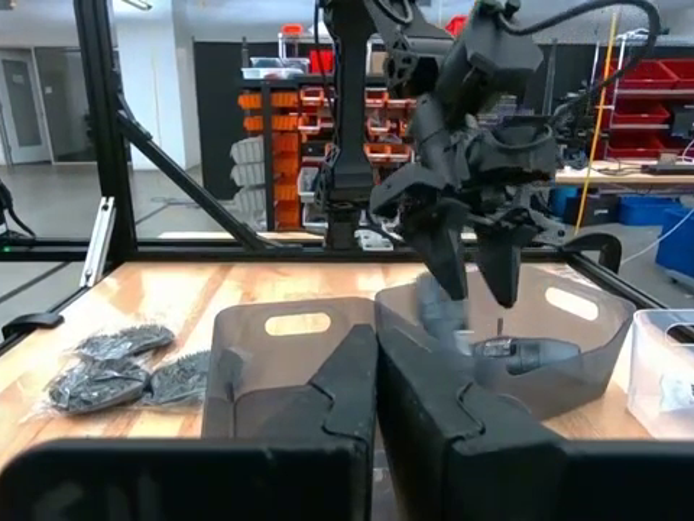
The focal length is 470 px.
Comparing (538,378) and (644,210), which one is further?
(644,210)

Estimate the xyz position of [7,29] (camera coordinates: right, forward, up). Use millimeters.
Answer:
(-3109, 4135, 2117)

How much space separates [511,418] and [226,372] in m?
0.36

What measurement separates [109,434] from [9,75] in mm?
5254

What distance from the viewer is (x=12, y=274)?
3.09 metres

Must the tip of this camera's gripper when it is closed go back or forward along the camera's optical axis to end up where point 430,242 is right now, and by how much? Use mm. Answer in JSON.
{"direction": "forward", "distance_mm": 267}

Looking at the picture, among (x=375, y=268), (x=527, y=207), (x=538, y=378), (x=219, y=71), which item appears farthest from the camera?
(x=219, y=71)

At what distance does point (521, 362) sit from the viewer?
36.5 centimetres

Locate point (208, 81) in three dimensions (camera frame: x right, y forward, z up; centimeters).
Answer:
(-106.2, 355.6, 137.0)

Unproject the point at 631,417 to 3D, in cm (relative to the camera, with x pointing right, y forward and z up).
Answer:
(23.0, 38.8, -12.7)

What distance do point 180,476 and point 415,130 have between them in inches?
16.77

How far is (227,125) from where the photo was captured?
3.60 metres

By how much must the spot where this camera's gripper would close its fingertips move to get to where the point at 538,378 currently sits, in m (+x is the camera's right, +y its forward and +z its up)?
(0.142, 0.257, -0.071)

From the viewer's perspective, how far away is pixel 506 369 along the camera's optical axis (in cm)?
35.2

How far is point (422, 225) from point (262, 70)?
267.9cm

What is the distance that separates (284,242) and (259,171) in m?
2.24

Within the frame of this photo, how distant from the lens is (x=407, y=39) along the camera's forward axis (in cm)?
43.9

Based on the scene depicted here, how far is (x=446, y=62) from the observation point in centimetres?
39.5

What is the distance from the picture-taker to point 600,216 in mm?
3639

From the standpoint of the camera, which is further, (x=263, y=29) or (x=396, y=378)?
(x=263, y=29)

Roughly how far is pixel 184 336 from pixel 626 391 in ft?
1.43

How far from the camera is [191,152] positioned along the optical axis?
14.229ft

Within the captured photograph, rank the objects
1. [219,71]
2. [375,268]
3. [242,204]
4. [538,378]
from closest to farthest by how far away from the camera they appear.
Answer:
[538,378], [375,268], [242,204], [219,71]

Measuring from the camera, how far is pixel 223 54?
352.2 centimetres

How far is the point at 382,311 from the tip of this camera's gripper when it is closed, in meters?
0.29

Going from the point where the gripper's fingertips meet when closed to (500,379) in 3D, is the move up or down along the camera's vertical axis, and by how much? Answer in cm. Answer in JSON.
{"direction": "down", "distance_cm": 6.8}
